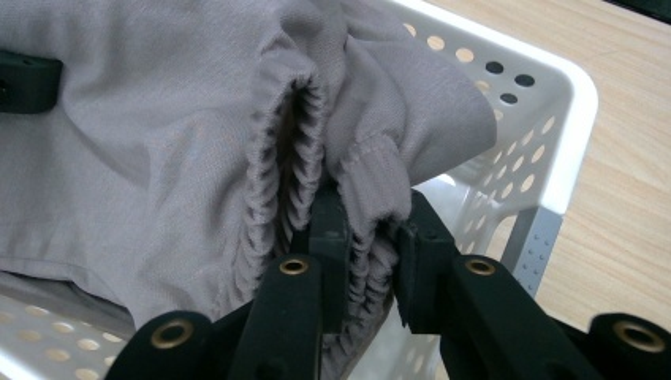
Tell me how far into the scene the spot at pixel [627, 129] sits, measured from the camera. -> I'd say 0.225 m.
Depth to the spot at pixel [375, 102], please. -> That's 0.096 m.
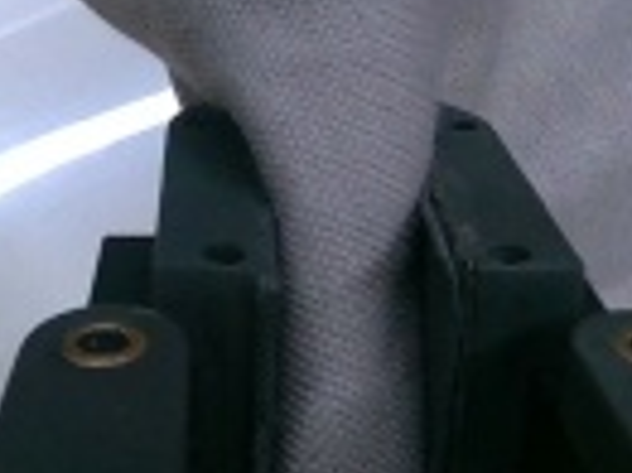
Tell me how far into the scene the spot at pixel [151, 185] sits, measured from the camera. -> I'd say 0.329 m.
Depth to the spot at pixel [325, 431], please. -> That's 0.084 m.
